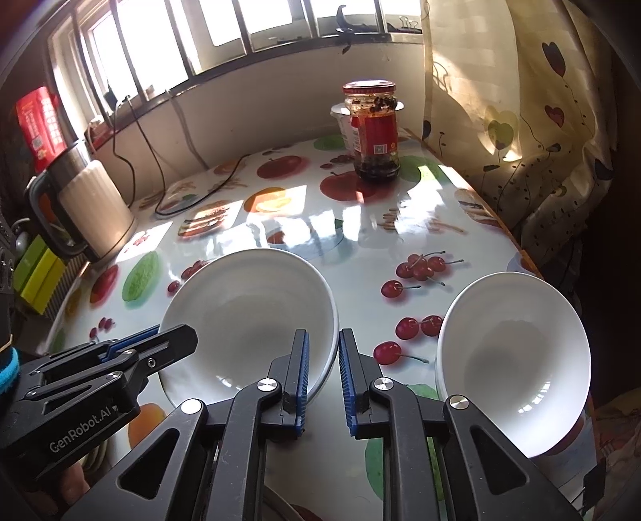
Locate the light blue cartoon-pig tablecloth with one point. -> There isn't a light blue cartoon-pig tablecloth in this view.
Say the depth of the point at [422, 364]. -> 15.8 centimetres.
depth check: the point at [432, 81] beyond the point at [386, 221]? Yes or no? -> Yes.
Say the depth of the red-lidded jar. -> 25.7 centimetres.
